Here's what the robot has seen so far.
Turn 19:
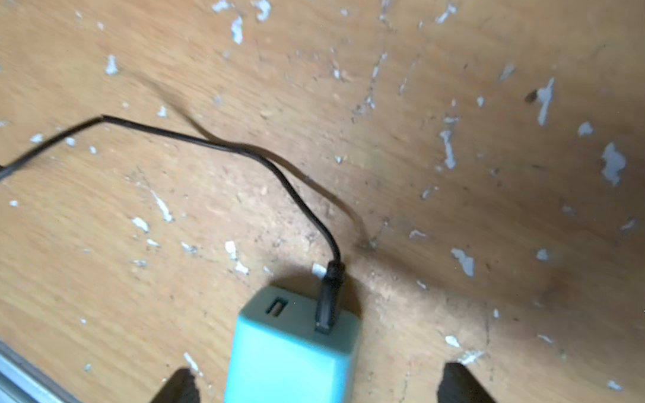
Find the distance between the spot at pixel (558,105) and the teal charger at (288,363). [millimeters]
108 mm.
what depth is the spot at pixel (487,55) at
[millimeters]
117 mm.
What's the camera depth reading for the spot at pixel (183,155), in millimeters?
153 mm.
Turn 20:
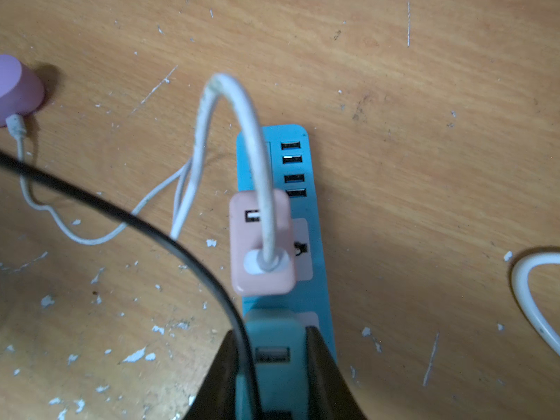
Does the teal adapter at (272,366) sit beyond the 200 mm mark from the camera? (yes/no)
No.
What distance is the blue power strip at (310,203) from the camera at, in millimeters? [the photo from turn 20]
143 mm.
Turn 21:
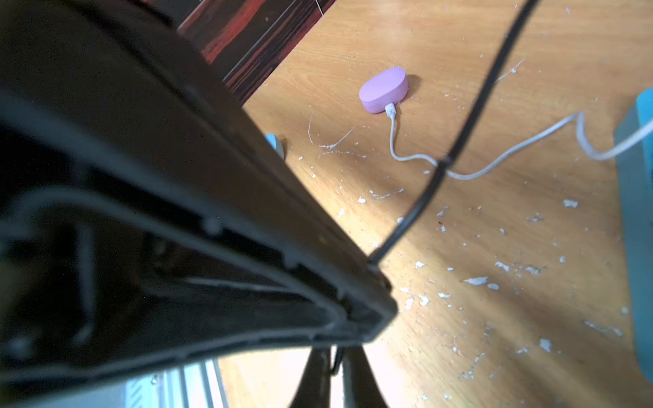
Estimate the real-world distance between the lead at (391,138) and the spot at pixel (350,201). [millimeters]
82 mm.
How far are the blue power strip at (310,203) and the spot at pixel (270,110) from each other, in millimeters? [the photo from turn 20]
96 mm.
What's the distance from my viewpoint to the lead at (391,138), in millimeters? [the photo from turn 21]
261 mm.
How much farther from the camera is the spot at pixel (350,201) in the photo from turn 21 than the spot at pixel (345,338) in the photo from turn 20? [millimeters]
98 mm.
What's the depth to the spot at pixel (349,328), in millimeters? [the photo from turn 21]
68 mm.
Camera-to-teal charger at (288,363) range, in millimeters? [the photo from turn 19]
129 mm.
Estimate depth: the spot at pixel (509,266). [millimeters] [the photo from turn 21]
162 mm.
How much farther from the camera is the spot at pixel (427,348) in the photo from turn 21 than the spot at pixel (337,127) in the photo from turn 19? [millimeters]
29 mm.
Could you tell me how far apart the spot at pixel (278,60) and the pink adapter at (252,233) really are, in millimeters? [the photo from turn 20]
182 mm.
